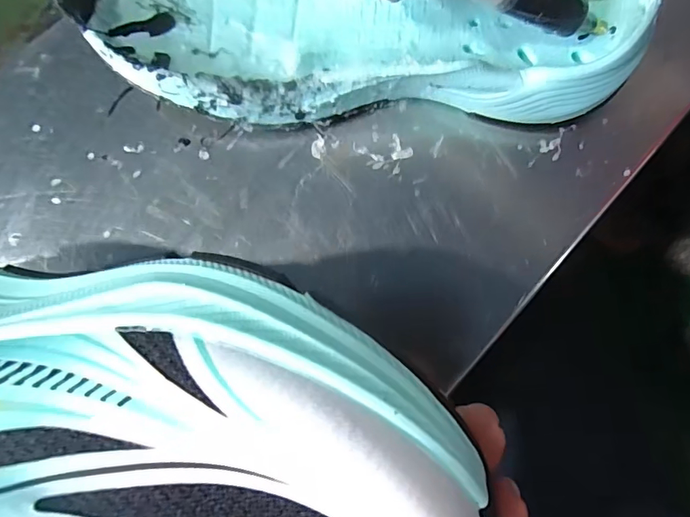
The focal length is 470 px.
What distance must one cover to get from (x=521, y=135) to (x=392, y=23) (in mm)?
75

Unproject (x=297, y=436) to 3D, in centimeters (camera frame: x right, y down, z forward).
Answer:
(-0.9, 3.5, 9.6)

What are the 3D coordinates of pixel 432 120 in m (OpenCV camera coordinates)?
(0.041, -0.063, 0.209)

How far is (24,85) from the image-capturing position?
22.4cm

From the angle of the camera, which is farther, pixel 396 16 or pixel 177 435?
pixel 396 16

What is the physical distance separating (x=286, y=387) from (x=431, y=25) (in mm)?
164

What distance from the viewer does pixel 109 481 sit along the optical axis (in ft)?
0.32

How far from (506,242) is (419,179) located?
0.05 meters

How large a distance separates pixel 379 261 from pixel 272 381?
10.9 cm

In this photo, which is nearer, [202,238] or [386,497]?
[386,497]

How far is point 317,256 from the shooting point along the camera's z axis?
20.3cm

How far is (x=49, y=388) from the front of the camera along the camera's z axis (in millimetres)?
106

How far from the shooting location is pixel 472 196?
0.20 metres

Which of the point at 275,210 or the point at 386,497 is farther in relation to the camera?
the point at 275,210

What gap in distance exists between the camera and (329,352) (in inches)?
4.02

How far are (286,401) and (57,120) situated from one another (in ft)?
0.62

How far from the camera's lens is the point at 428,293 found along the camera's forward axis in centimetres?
19.9

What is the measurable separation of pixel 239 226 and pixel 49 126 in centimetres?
9.4

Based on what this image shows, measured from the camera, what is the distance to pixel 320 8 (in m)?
0.20

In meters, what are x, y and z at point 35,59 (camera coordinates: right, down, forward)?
(-0.133, -0.087, 0.224)

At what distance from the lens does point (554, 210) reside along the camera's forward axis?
200 millimetres
